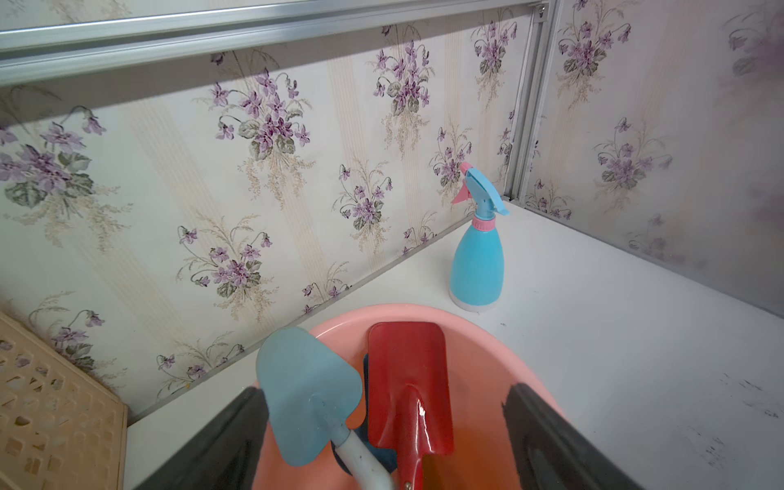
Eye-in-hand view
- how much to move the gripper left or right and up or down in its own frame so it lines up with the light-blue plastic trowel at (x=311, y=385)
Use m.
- 0.058 meters to the left / 0.099 meters down
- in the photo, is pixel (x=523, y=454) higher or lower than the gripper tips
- lower
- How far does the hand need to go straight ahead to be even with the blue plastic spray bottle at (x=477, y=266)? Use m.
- 0.282 meters
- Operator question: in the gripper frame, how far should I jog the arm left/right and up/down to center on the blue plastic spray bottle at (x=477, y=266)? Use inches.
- 5.3 inches to the right / 4.9 inches down
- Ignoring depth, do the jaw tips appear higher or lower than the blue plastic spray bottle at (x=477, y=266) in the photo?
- lower
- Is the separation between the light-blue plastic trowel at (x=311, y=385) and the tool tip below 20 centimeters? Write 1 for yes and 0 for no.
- 1
